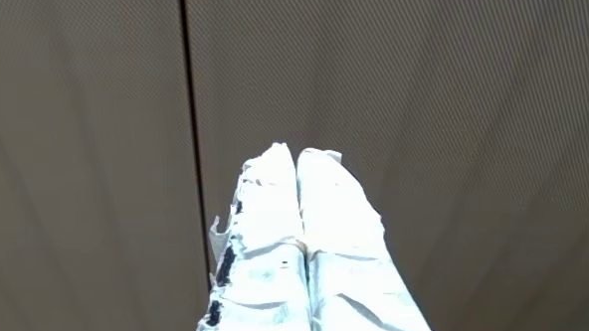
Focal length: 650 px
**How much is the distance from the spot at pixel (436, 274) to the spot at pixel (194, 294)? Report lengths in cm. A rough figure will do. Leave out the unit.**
17

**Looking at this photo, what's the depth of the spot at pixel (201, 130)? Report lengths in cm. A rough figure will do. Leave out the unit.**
31

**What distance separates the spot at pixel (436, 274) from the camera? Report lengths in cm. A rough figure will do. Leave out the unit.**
44

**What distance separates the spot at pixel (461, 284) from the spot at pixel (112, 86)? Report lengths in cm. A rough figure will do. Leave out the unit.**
29

